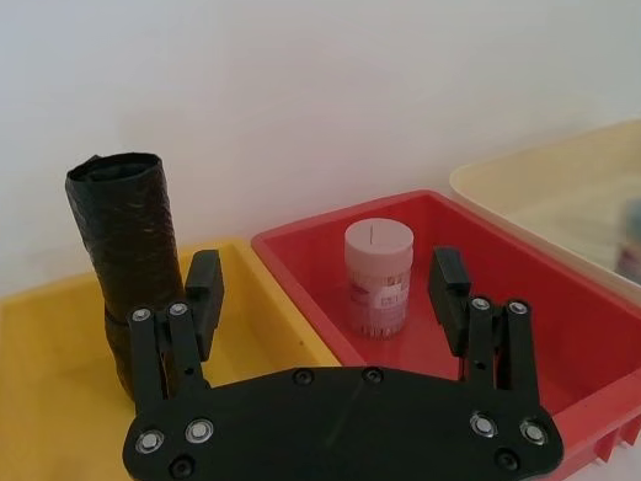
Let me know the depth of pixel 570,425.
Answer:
9.3 inches
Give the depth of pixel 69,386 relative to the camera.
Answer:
13.6 inches
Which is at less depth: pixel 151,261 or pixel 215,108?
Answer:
pixel 151,261
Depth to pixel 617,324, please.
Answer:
12.2 inches
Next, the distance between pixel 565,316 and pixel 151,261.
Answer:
11.1 inches
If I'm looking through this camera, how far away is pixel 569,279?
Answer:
13.3 inches
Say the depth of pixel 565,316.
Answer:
13.6 inches
